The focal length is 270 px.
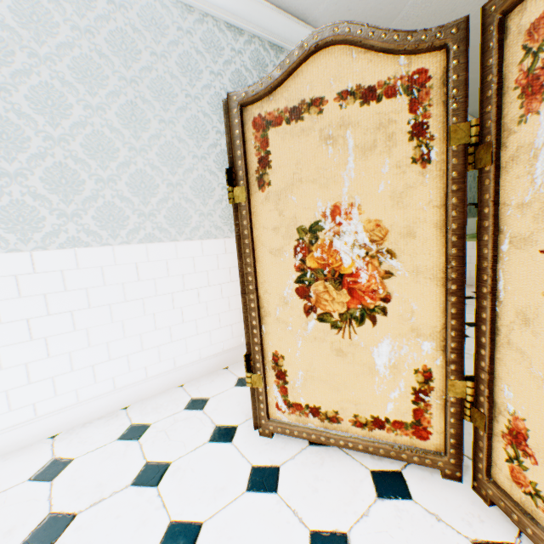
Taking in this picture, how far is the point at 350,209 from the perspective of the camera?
1232mm

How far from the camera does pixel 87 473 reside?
1.42 meters

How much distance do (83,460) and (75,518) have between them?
15.0 inches

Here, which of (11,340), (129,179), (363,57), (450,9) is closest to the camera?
(363,57)

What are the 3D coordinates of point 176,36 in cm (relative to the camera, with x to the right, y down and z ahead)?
(-73, -180, 207)

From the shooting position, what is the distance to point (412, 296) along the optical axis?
3.90ft

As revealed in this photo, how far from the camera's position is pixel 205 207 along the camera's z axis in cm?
229

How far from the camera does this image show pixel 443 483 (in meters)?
1.21

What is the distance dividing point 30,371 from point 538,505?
250cm

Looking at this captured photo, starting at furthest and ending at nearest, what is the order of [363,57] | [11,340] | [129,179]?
[129,179] > [11,340] > [363,57]

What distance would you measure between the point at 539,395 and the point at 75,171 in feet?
8.29

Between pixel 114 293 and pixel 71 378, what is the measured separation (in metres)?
0.60

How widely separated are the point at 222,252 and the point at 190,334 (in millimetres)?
751

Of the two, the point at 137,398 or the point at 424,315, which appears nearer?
the point at 424,315

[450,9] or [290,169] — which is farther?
[450,9]

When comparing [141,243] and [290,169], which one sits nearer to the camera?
[290,169]

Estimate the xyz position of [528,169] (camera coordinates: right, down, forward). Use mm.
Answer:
(804, -321, 854)

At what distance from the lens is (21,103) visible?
5.17ft

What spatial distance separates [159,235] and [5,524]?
1.67 metres

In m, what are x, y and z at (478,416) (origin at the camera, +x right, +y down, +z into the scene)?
(0.84, 0.59, 1.10)

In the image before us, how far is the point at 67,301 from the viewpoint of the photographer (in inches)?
69.2

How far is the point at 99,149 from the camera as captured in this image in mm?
1814

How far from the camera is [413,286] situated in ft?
3.88
